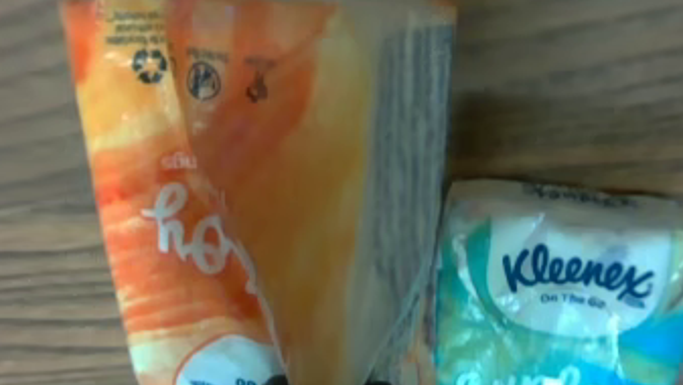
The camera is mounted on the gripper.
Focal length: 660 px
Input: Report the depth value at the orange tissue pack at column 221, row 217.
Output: 8.8 centimetres.
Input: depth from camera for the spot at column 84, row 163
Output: 16.6 centimetres.
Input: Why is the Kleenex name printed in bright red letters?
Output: It isn't red; the Kleenex name is printed in dark blue letters.
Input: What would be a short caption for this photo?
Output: Two soft packs on a wooden surface
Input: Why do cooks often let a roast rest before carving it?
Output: Resting helps the meat hold on to its juices, so less runs out when it is cut.
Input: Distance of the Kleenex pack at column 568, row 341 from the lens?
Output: 13.7 centimetres.
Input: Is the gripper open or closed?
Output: Too little of the gripper is clearly visible to tell whether it is open or closed.
